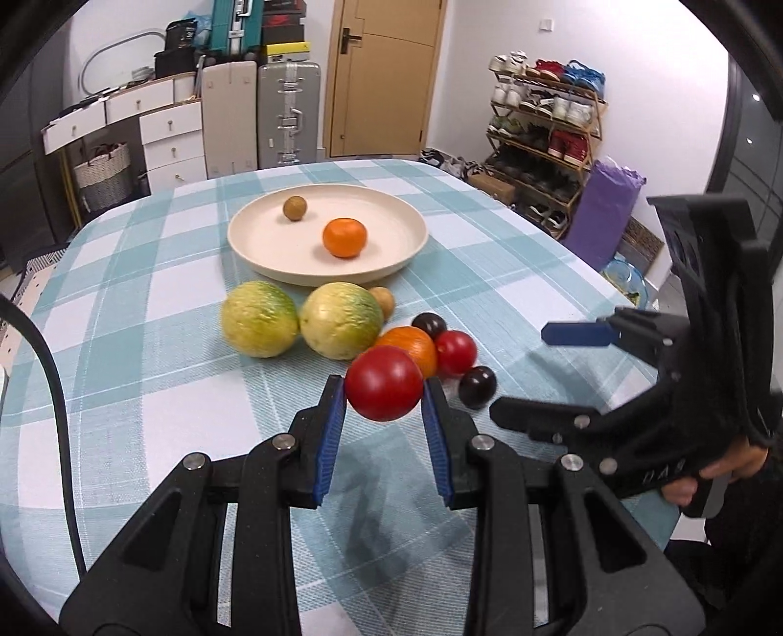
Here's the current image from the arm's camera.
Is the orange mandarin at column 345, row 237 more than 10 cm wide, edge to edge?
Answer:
Nope
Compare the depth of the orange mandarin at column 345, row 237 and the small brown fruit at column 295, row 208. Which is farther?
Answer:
That would be the small brown fruit.
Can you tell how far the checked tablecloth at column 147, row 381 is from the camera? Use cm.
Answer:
18.0 cm from the camera.
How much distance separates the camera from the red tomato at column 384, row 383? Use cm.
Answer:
Its depth is about 11.4 cm.
